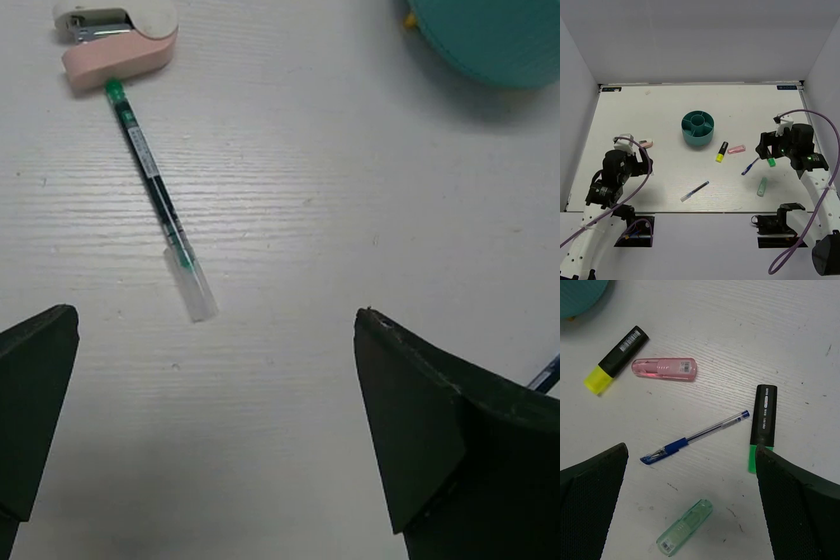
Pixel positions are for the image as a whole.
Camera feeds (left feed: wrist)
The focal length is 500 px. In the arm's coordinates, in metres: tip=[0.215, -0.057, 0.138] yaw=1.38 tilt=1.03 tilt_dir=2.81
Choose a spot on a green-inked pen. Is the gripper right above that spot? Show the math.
Green-inked pen: pixel (163, 206)
Spot straight below the gripper: (167, 321)
Gap right in the image ≈ -0.004 m
Gap up in the image ≈ 0.064 m
Image right, in the arm's axes = (cos(yaw), sin(yaw)) = (cos(1.38), sin(1.38)) = (0.190, 0.982)
Image up, in the arm's axes = (-sin(yaw), cos(yaw)) = (-0.982, 0.190)
Move = gap right × image right + gap up × image up = -0.004 × (0.190, 0.982) + 0.064 × (-0.982, 0.190) = (-0.064, 0.008) m
Goal = tip + move = (0.215, -0.057) + (-0.064, 0.008) = (0.151, -0.049) m
Length of the move = √((-0.064)² + 0.008²) = 0.064 m
Lined up (within 0.02 m)? 0.064 ≥ 0.02, so no
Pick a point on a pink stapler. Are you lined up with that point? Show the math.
Pink stapler: pixel (116, 40)
Spot straight below the gripper: (167, 321)
Gap right in the image ≈ -0.033 m
Gap up in the image ≈ 0.150 m
Image right, in the arm's axes = (cos(yaw), sin(yaw)) = (cos(1.38), sin(1.38)) = (0.190, 0.982)
Image up, in the arm's axes = (-sin(yaw), cos(yaw)) = (-0.982, 0.190)
Move = gap right × image right + gap up × image up = -0.033 × (0.190, 0.982) + 0.150 × (-0.982, 0.190) = (-0.154, -0.004) m
Goal = tip + move = (0.215, -0.057) + (-0.154, -0.004) = (0.061, -0.061) m
Length of the move = √((-0.154)² + (-0.004)²) = 0.154 m
Lined up (within 0.02 m)? 0.154 ≥ 0.02, so no
